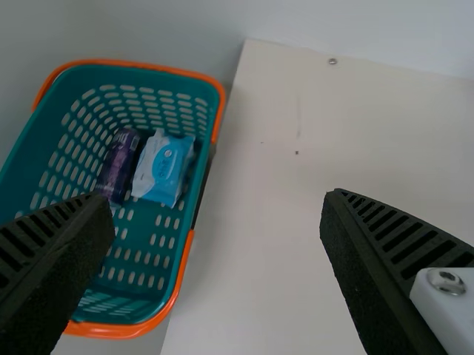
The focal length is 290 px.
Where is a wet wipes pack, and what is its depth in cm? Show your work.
Pixel: (167, 154)
Edge pixels: (152, 200), (172, 136)
Size in pixels = sqrt((172 - 152)**2 + (200 - 136)**2) = 67 px
True size ~ 13.4 cm
Distance from the camera = focal length * true size / size in pixels = 290 * 13.4 / 67 = 58.0 cm
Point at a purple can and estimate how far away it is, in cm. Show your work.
Pixel: (114, 177)
Edge pixels: (104, 161), (131, 171)
Size in pixels = sqrt((131 - 104)**2 + (171 - 161)**2) = 29 px
True size ~ 5.3 cm
Distance from the camera = focal length * true size / size in pixels = 290 * 5.3 / 29 = 53.0 cm
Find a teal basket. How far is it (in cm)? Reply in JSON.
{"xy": [53, 166], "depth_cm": 44.9}
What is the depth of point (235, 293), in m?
0.382
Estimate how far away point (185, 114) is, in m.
0.551
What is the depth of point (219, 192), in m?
0.436
